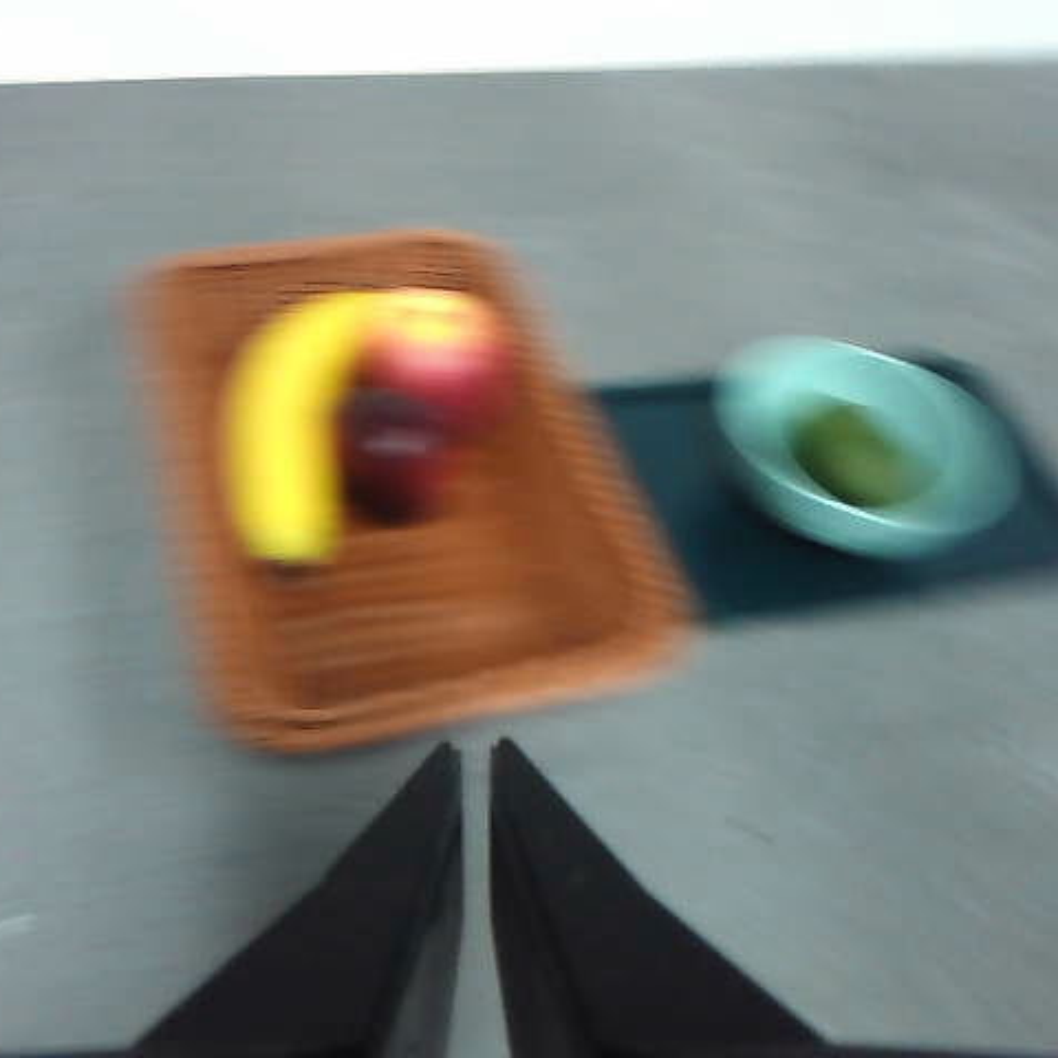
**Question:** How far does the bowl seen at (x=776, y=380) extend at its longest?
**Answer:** 6.6 inches

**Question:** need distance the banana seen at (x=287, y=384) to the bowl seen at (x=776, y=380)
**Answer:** 10.1 inches

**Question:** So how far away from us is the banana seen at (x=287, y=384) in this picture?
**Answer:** 19.4 inches

